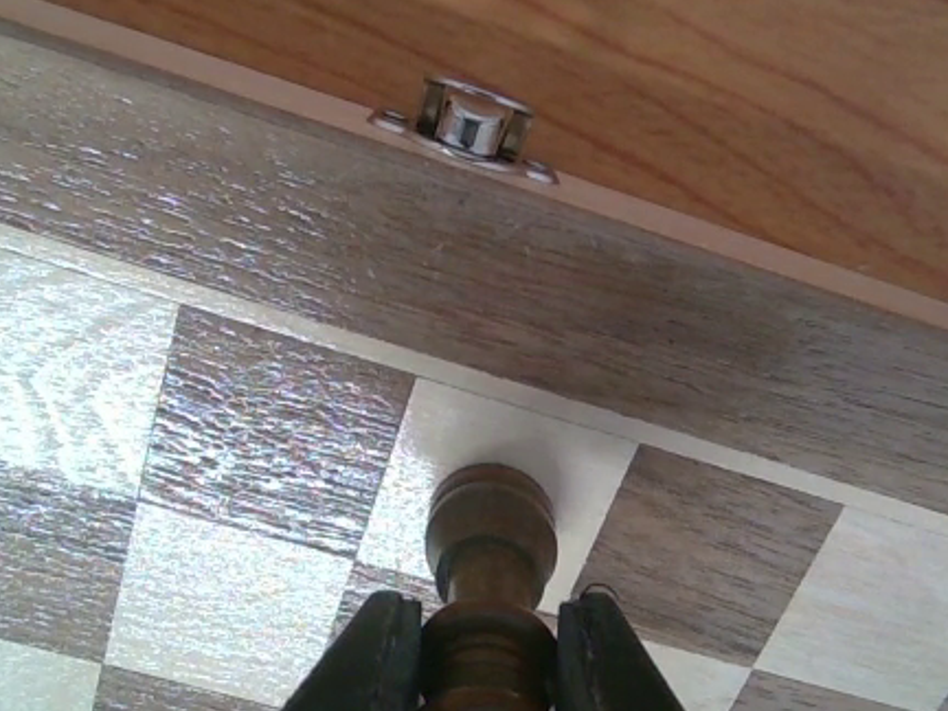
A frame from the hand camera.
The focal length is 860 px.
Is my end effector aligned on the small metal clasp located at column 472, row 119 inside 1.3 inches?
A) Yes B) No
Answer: B) No
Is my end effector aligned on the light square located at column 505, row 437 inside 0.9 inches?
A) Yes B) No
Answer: A) Yes
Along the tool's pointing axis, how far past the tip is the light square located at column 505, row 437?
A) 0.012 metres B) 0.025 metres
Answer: B) 0.025 metres
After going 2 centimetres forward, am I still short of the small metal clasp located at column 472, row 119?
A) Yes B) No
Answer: A) Yes
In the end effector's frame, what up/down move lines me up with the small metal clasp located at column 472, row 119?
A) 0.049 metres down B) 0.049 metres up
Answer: B) 0.049 metres up
